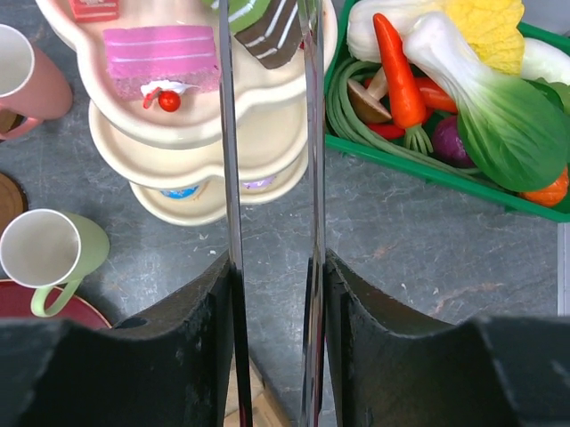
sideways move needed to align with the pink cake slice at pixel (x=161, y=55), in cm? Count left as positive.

6.9

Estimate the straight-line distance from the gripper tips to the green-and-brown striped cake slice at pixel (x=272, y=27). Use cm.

14.8

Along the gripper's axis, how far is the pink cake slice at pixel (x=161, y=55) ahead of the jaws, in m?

0.124

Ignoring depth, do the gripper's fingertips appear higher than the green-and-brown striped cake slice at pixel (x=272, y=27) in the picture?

no

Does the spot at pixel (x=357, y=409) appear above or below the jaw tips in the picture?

below

